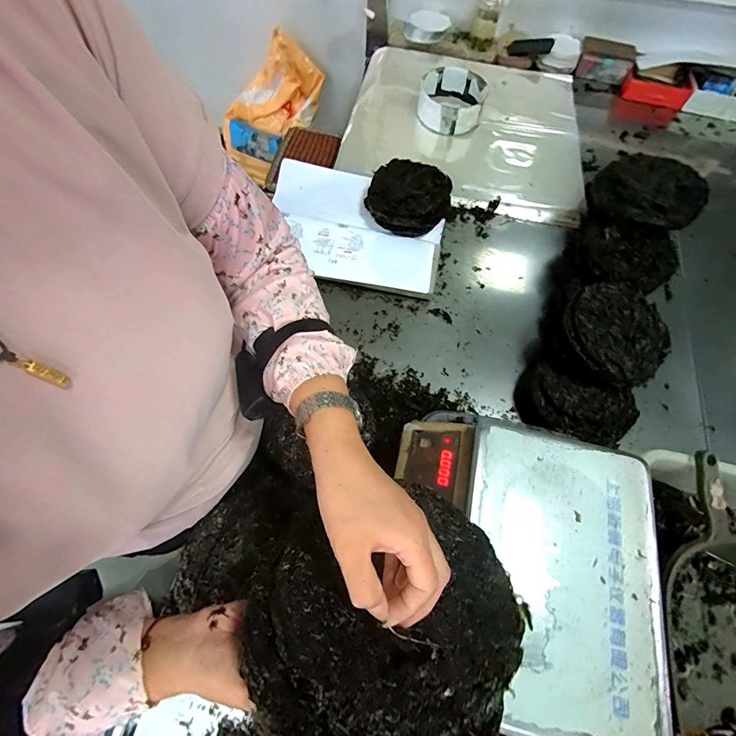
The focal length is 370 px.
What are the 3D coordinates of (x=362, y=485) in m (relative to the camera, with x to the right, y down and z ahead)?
(-0.004, 0.085, 0.264)

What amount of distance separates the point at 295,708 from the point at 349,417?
0.197m

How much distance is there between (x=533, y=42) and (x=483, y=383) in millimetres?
1359

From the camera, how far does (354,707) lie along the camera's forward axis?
0.240 m

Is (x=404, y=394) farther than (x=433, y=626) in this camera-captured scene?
Yes

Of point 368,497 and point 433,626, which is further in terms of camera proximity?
point 433,626

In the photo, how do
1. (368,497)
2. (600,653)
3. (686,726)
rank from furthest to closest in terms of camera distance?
(686,726), (600,653), (368,497)

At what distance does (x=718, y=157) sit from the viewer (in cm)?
143.7

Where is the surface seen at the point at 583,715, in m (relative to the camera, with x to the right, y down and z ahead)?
(0.221, 0.358, 0.377)

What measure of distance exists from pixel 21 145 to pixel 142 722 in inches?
24.00

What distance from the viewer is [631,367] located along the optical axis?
0.712 metres

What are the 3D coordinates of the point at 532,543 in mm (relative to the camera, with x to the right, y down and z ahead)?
(200, 214, 448)

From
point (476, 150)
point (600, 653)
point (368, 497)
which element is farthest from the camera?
point (476, 150)

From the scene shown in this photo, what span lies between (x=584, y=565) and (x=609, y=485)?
0.108 metres

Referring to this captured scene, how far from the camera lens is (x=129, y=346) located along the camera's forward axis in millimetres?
221

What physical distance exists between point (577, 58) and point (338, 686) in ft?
6.079

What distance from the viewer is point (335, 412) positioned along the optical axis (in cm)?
29.2

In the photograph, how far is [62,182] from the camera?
17.2 centimetres

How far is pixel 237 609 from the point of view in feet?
1.065

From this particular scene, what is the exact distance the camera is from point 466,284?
96.9 cm

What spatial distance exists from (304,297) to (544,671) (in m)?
0.463

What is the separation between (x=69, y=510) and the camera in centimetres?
21.5

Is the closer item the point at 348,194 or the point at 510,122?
the point at 348,194
